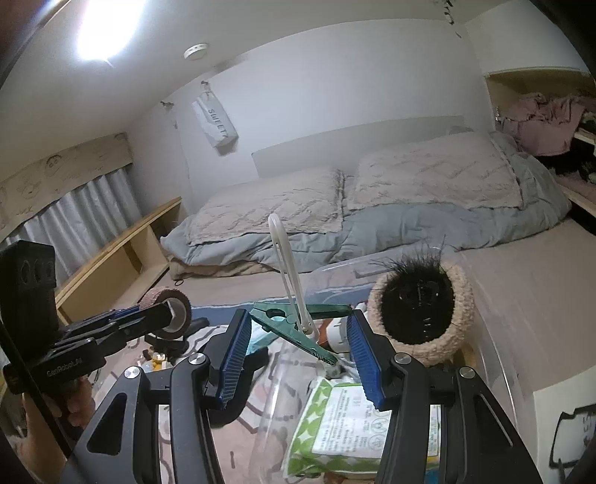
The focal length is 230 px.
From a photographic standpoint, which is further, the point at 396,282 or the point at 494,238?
the point at 494,238

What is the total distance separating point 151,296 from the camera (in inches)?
5.99

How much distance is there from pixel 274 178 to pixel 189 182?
2.045 feet

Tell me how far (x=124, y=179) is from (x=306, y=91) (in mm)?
1247

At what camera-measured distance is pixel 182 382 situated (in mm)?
61

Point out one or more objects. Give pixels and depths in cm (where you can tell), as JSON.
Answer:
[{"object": "green clothespin", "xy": [294, 324]}, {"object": "green-dotted tissue pack", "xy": [354, 424], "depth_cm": 17.5}, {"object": "beige fuzzy basket", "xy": [421, 317], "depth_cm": 23.8}, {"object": "clear plastic bin", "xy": [495, 328]}]

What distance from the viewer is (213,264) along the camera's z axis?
898 millimetres

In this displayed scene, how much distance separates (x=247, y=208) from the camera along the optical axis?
89.5 cm

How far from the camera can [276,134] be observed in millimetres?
1044

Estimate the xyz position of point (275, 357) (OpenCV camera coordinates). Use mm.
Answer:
(-58, 237, 498)

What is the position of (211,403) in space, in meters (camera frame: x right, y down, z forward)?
(-0.030, 0.050, 0.062)

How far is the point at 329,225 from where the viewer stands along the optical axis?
76.8cm

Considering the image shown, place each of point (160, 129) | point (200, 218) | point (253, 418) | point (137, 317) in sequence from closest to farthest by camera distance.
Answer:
point (137, 317) → point (253, 418) → point (200, 218) → point (160, 129)

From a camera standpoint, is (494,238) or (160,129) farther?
(160,129)

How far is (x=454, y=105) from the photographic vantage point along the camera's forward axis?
31.14 inches

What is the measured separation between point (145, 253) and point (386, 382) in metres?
1.424

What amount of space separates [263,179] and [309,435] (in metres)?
1.041

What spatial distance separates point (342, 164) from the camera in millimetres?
1067
